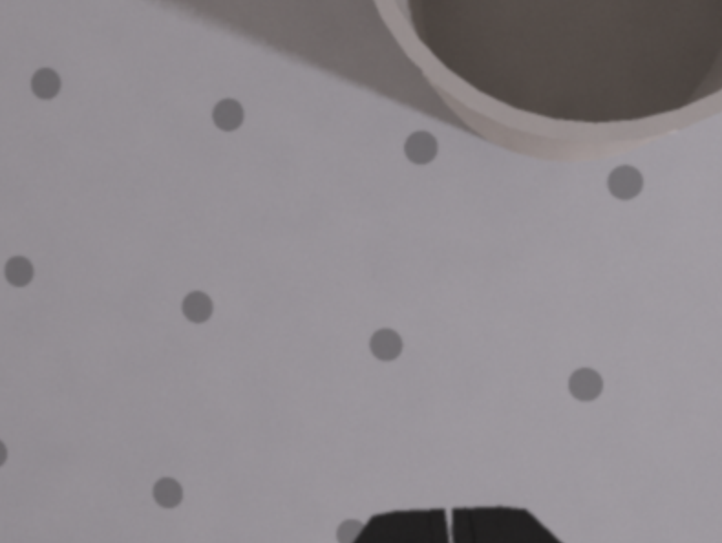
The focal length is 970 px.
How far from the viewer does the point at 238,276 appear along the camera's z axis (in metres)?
0.25

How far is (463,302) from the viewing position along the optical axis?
23.9cm

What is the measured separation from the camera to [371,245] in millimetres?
242

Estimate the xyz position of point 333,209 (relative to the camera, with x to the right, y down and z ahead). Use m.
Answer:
(-0.007, -0.016, 0.243)

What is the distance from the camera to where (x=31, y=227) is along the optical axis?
257 mm

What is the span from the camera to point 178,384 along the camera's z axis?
0.25 metres

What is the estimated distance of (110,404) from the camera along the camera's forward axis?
257 millimetres

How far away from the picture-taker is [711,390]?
0.23 m

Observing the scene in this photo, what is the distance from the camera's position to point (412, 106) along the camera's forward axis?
238 millimetres

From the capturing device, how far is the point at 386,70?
0.24 m
